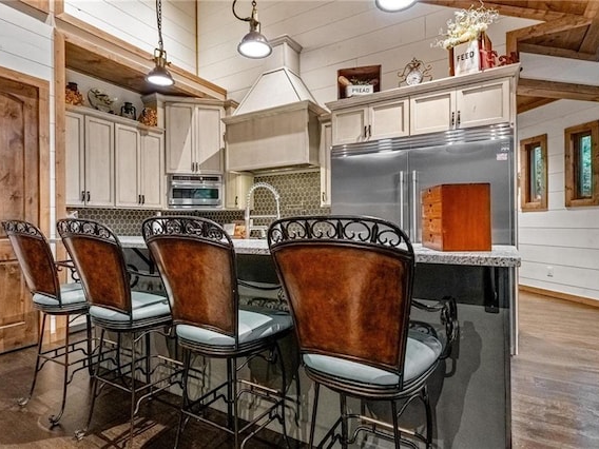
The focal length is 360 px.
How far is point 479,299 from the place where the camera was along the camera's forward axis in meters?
1.44

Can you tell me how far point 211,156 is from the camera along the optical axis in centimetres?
483

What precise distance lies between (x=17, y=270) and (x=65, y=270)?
1.43ft

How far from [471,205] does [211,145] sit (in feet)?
13.4

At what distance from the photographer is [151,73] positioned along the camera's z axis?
3.32 metres

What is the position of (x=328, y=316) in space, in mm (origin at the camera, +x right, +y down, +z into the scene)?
(91, 293, 1153)

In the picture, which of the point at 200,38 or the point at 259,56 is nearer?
the point at 259,56

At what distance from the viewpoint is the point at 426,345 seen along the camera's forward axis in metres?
1.31

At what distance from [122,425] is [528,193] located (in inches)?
274

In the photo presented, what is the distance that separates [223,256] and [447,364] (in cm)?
101

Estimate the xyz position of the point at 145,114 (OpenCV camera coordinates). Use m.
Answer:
(-2.03, -1.45, 4.72)

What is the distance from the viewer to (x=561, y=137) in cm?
577

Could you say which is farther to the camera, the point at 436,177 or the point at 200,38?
the point at 200,38

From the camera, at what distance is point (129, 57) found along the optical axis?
4198mm

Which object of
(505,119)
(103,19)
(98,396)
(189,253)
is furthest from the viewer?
(103,19)

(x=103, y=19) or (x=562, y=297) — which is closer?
(x=103, y=19)

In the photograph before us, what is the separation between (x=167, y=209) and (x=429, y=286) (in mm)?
3995

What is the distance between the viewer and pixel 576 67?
15.1 ft

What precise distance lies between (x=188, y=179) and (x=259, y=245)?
3389 millimetres

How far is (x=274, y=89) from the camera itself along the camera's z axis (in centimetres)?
436

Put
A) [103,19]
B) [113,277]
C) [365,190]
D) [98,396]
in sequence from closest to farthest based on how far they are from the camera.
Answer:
[113,277] → [98,396] → [365,190] → [103,19]

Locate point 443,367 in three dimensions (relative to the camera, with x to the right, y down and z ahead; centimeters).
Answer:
(59, 59, 150)

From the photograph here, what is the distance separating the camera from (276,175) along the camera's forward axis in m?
4.84
